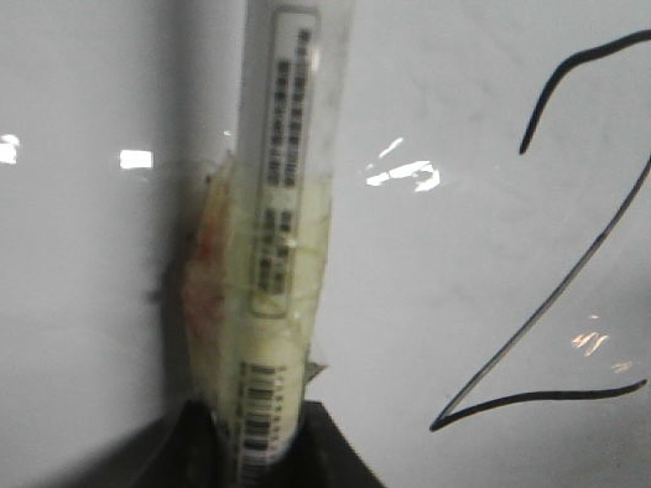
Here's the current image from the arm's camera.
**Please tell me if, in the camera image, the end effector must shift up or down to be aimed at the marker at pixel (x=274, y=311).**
Go up.

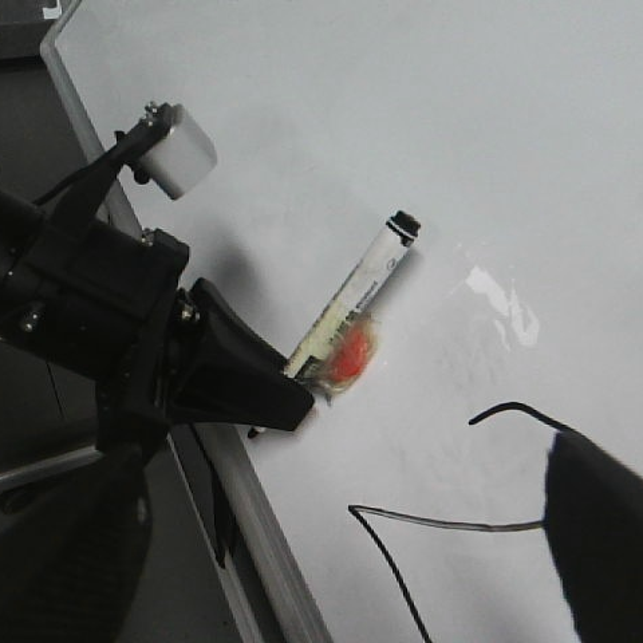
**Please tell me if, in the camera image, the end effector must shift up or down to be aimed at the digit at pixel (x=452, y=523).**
Go down.

